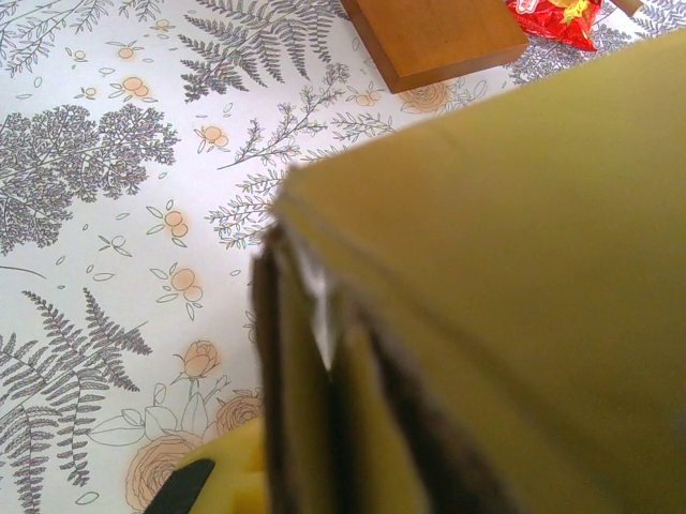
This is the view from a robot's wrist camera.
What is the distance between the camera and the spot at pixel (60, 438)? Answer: Estimated at 19.7 centimetres.
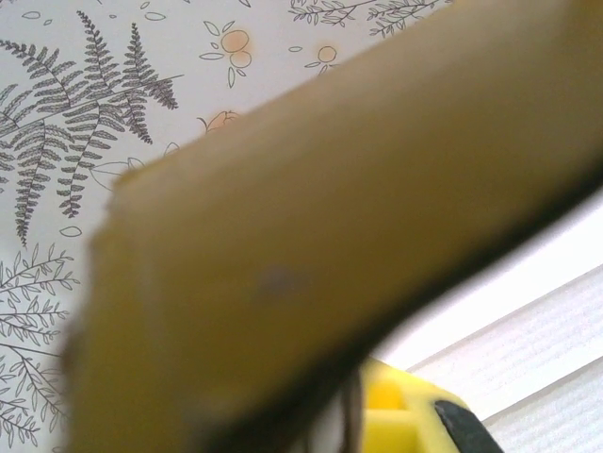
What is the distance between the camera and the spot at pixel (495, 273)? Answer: Estimated at 14.5 centimetres.
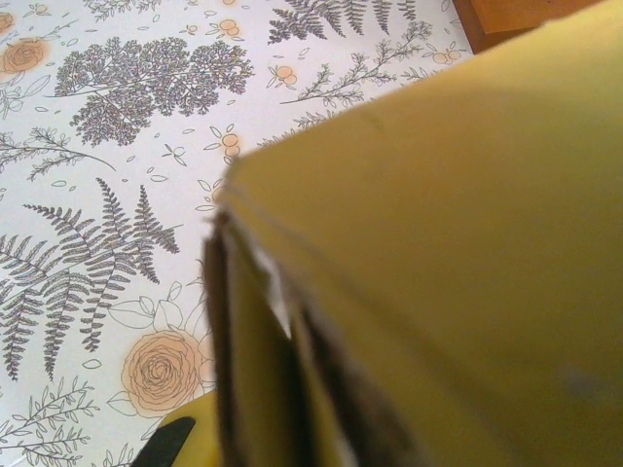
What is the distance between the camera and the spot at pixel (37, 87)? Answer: Estimated at 25.0 centimetres.
